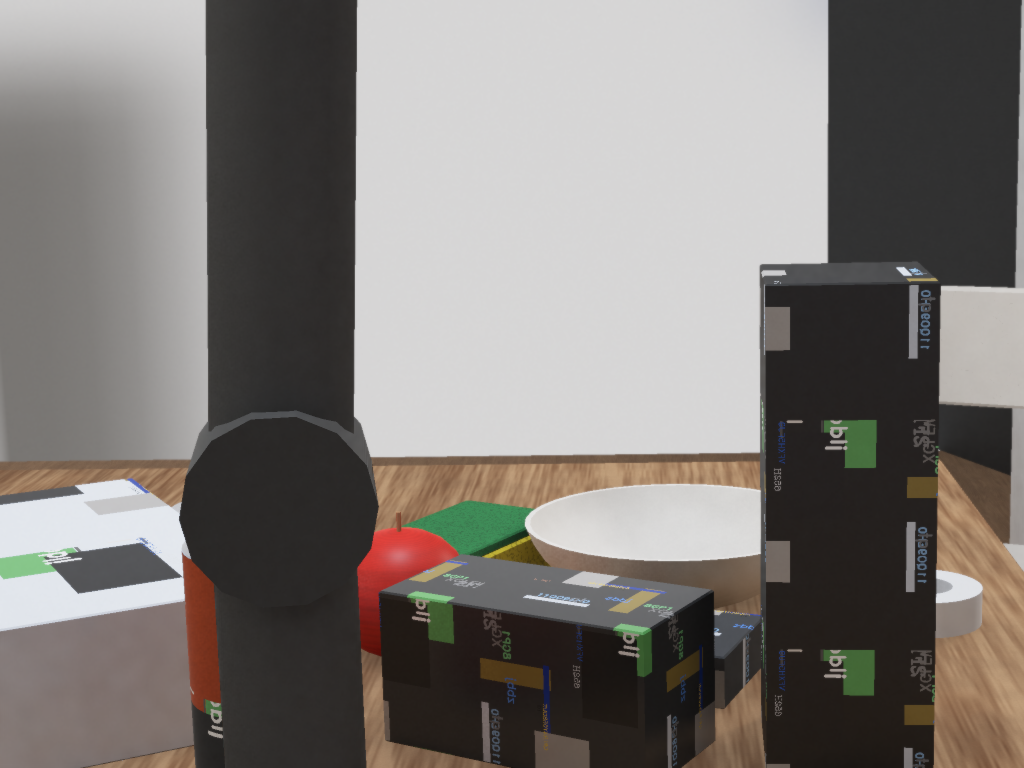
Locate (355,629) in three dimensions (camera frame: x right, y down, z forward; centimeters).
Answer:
(-5.3, 8.3, 59.0)

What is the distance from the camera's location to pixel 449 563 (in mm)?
819

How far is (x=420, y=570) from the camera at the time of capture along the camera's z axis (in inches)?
34.44

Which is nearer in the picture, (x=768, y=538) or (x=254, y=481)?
(x=254, y=481)

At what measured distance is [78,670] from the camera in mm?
763

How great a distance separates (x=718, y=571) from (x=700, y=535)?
0.467 feet

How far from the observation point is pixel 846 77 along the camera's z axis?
572.9 centimetres

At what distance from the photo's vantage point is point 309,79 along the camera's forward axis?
543 millimetres

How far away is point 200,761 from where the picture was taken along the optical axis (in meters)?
0.685

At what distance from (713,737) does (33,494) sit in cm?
42.6

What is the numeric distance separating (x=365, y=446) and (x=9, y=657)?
24.3cm

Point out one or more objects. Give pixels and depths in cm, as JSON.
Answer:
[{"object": "box", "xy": [547, 666], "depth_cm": 73.8}]

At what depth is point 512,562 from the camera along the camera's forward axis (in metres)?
0.818

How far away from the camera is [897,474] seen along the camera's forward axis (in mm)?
709

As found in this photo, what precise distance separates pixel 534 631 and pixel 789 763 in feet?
0.395

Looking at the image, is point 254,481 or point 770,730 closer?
point 254,481

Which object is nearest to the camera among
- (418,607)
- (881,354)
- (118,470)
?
(881,354)

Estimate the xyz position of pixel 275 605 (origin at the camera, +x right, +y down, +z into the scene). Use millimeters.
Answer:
(-75, 71, 558)
